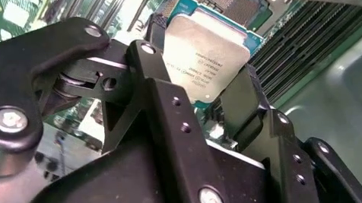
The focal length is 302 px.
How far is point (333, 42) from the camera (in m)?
0.191
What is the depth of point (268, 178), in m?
0.091
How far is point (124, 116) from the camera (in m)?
0.101
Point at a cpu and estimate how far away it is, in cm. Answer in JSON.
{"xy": [207, 58], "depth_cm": 14.8}
